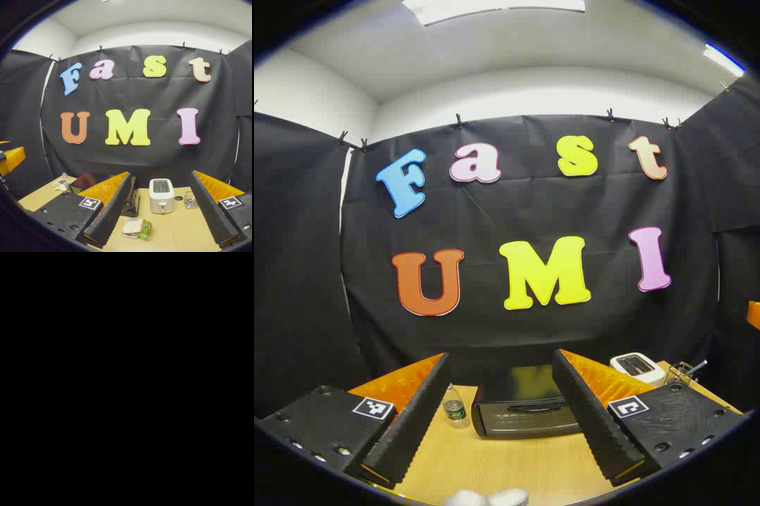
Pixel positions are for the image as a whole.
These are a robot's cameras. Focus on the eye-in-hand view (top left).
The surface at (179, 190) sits 64.5cm from the camera.
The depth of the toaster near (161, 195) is 44.9cm.
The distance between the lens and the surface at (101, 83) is 99.7cm.
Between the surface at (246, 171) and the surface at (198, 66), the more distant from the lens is the surface at (198, 66).
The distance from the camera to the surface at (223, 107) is 70.1cm.
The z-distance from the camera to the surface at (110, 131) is 96.1cm.
